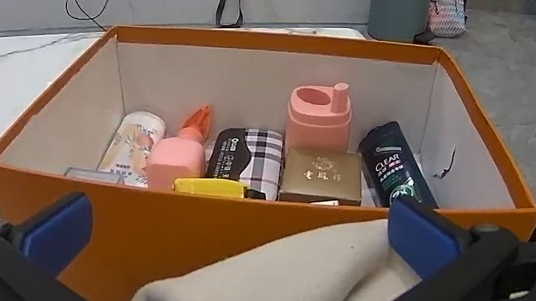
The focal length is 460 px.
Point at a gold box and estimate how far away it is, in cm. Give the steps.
Position in the image: (322, 175)
Edges: (283, 170), (361, 178)
Span in the image = √((361 - 283)² + (178 - 170)²) = 78 px
True span ≈ 5.7 cm
Distance = focal length · true span / span in the image = 460 · 5.7 / 78 = 33.6 cm
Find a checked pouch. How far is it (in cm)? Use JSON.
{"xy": [250, 154], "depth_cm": 38.5}
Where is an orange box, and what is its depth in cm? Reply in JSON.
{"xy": [188, 228], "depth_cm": 21.8}
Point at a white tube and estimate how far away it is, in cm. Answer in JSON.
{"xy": [136, 144], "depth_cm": 38.6}
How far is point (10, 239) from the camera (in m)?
0.085
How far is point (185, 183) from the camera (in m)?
0.285
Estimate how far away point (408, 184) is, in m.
0.331
